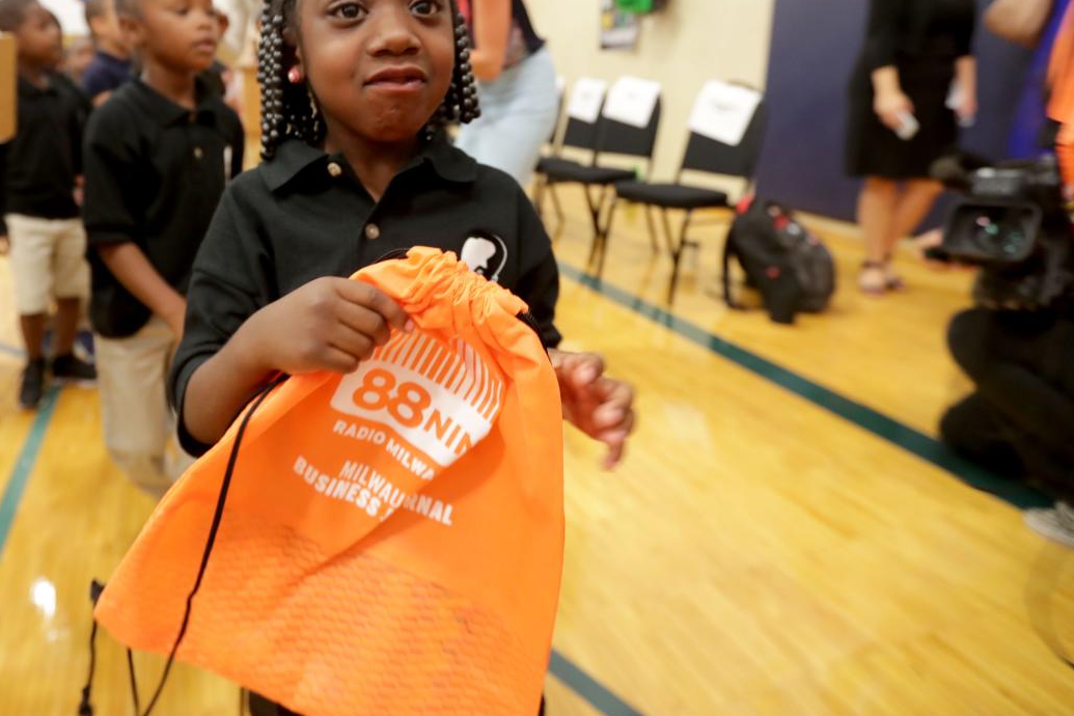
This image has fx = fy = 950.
Next, the distance between the black backpack on floor near (x=779, y=259) and the child in black polo shirt near (x=150, y=204). Answer in cm. Roughly is fine. Return JSON.
=> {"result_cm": 218}
Need to know if the child in black polo shirt near (x=150, y=204) is further from the camera than the black backpack on floor near (x=779, y=259). Return JSON.
=> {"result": false}
From the point at (x=930, y=85), how far is the video camera near (x=1010, y=229)? Answer in cm. Roughly is fine. Return JSON.
=> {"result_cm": 157}
